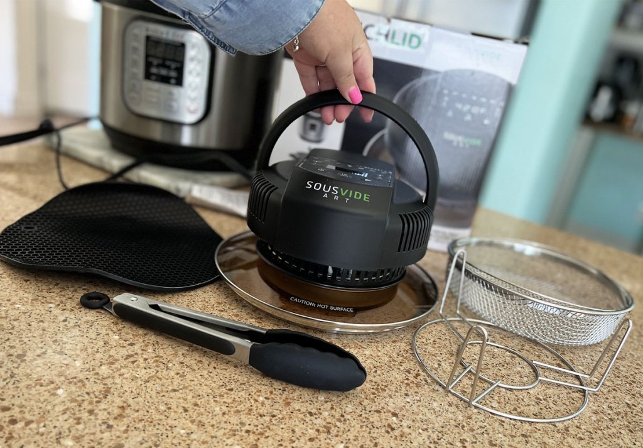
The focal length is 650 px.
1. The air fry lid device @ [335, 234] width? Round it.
0.24 metres
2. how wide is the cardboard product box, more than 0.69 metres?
no
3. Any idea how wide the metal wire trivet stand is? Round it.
0.19 metres
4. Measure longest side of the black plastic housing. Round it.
0.17 metres
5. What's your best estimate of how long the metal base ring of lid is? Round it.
0.22 metres
